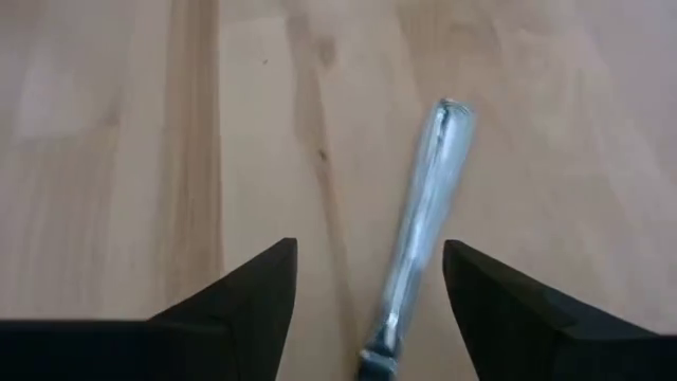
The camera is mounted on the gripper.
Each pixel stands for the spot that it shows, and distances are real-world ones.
The distance separating point x=4, y=102 and point x=229, y=91 is roughly 4.3 in.
The distance from the camera to point x=4, y=102 exceeds that to point x=61, y=311 by 1.4 in.
Checking point x=83, y=167 against point x=450, y=269, the farther from the camera turns out to be point x=83, y=167.
Point x=229, y=91 appears at a camera distance of 6.5 in.
The distance between the lens and point x=126, y=164 is 5.9 in.
